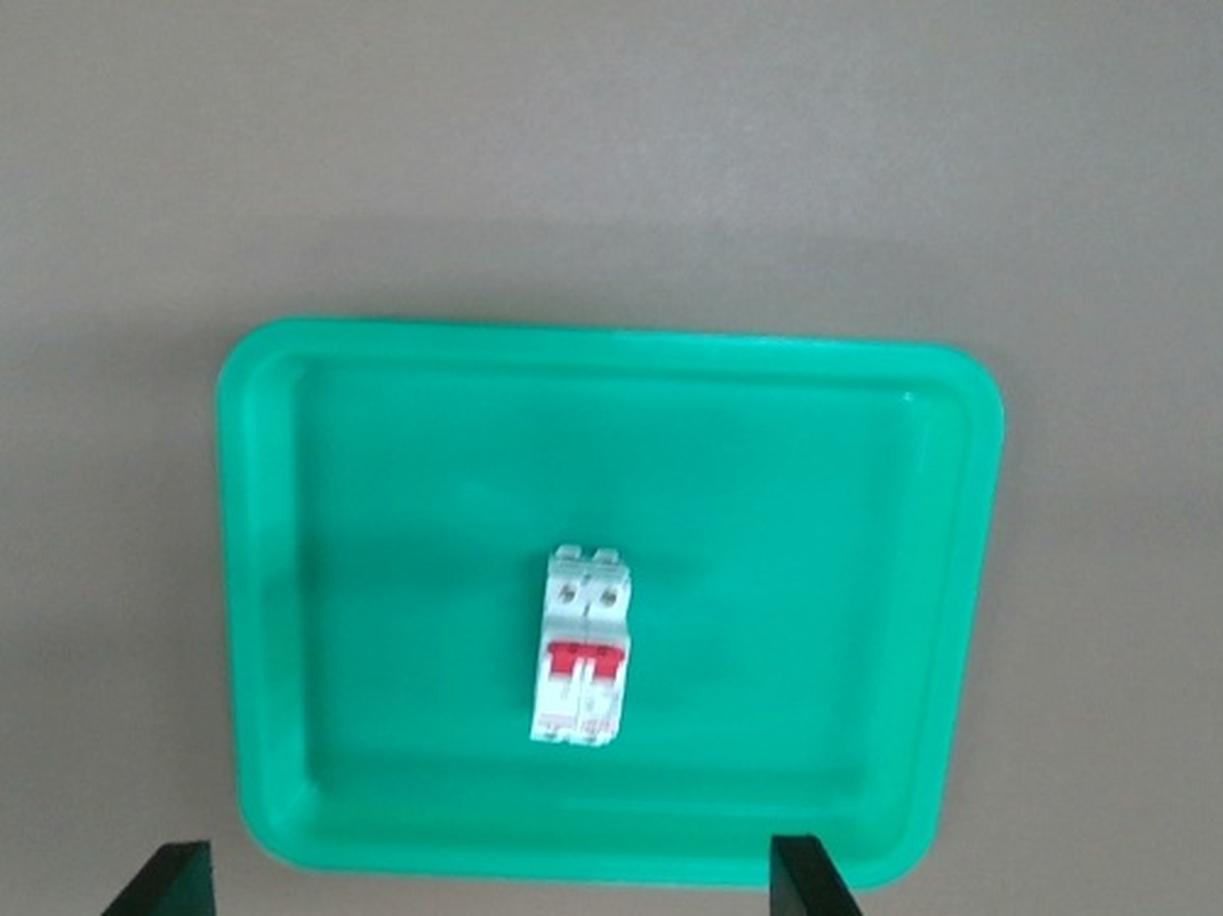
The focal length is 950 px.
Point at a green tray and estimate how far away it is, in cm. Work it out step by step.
Position in the image: (788, 493)
Opposite edges: (227, 591), (971, 620)
Size in pixels = √((971 - 227)² + (620 - 591)²) = 745 px
True size ≈ 33.2 cm
Distance from the camera = focal length × true size / size in pixels = 950 × 33.2 / 745 = 42.3 cm
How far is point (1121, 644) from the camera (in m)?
0.449
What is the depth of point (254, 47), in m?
0.383
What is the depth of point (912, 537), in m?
0.431
